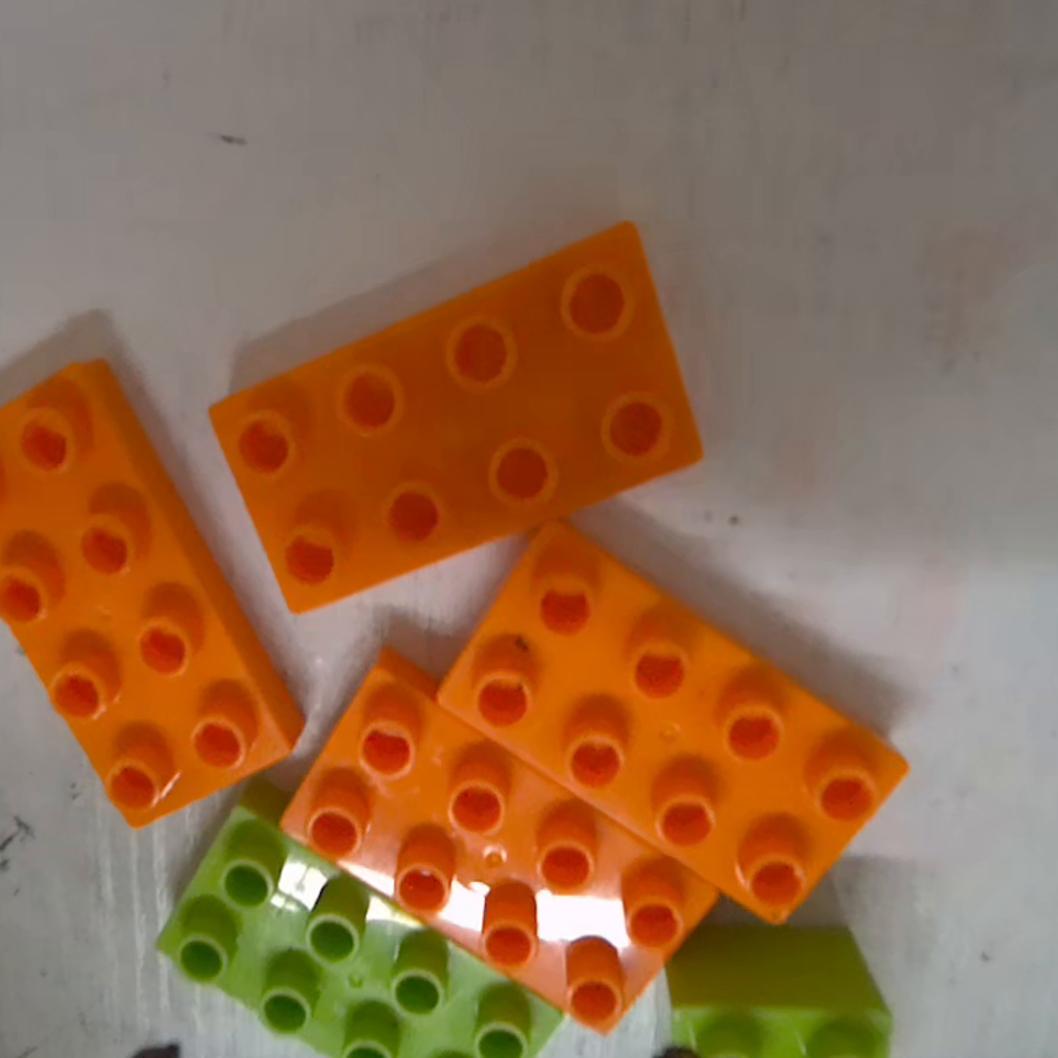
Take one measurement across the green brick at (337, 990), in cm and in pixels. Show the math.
Physical size ≈ 2.7 cm
Opposite edges: (299, 1041), (398, 912)
Size in the image = √((398 - 299)² + (1041 - 912)²) = 163 px
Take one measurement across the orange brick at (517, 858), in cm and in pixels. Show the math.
Physical size ≈ 6.2 cm
Opposite edges: (331, 735), (668, 958)
Size in the image = √((668 - 331)² + (958 - 735)²) = 404 px
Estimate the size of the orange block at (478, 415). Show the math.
Physical size ≈ 6.4 cm
Opposite edges: (249, 509), (669, 338)
Size in the image = √((669 - 249)² + (509 - 338)²) = 453 px
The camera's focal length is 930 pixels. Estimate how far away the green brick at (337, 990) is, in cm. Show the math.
Depth = focal length · physical size / size in the image = 930 · 2.7 / 163 = 15.4 cm
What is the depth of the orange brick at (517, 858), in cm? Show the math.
Depth = focal length · physical size / size in the image = 930 · 6.2 / 404 = 14.3 cm
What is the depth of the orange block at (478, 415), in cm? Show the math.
Depth = focal length · physical size / size in the image = 930 · 6.4 / 453 = 13.1 cm
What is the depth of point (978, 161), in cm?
12.9
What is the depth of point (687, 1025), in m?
0.142
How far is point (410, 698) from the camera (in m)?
0.145
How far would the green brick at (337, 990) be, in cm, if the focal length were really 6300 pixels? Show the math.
Depth = focal length · physical size / size in the image = 6300 · 2.7 / 163 = 104.4 cm
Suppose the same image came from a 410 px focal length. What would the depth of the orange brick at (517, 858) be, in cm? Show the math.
Depth = focal length · physical size / size in the image = 410 · 6.2 / 404 = 6.3 cm
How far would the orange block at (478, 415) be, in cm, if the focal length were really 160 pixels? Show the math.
Depth = focal length · physical size / size in the image = 160 · 6.4 / 453 = 2.3 cm
